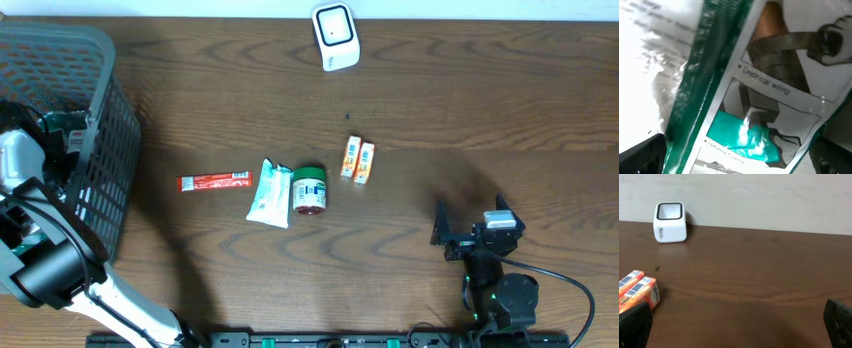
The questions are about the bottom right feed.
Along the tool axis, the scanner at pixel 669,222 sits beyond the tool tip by 0.396 metres.
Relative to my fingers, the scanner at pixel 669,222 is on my left.
